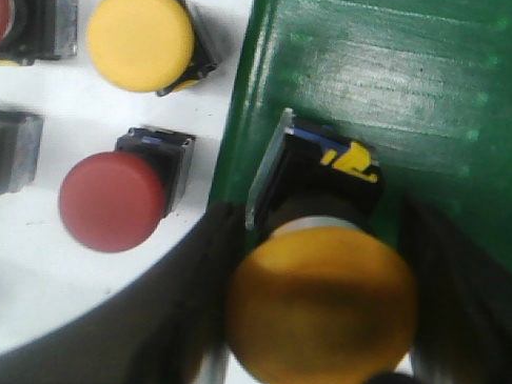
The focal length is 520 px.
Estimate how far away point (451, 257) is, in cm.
9.5
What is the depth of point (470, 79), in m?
0.201
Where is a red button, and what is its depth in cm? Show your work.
Pixel: (113, 199)
Edges: (81, 161), (142, 242)
Apparent span = sqrt((142 - 81)**2 + (242 - 161)**2) = 101 px
Physical span ~ 3.8 cm
Depth = focal length * physical span / apparent span = 520 * 3.8 / 101 = 19.6 cm
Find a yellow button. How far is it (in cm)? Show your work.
Pixel: (138, 34)
Edges: (87, 38), (193, 38)
Apparent span = 193 - 87 = 106 px
Physical span ~ 3.7 cm
Depth = focal length * physical span / apparent span = 520 * 3.7 / 106 = 18.2 cm
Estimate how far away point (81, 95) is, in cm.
26.3
